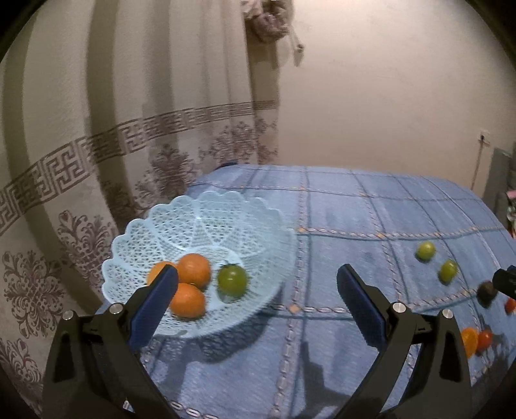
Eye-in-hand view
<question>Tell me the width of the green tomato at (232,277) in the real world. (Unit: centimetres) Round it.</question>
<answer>3 cm</answer>
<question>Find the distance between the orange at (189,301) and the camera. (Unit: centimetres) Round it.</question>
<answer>16 cm</answer>
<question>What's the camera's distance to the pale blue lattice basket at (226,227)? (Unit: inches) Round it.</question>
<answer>11 in</answer>
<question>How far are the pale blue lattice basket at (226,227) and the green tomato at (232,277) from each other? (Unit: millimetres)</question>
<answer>103 mm</answer>
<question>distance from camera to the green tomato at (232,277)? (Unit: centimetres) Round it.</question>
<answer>19 cm</answer>
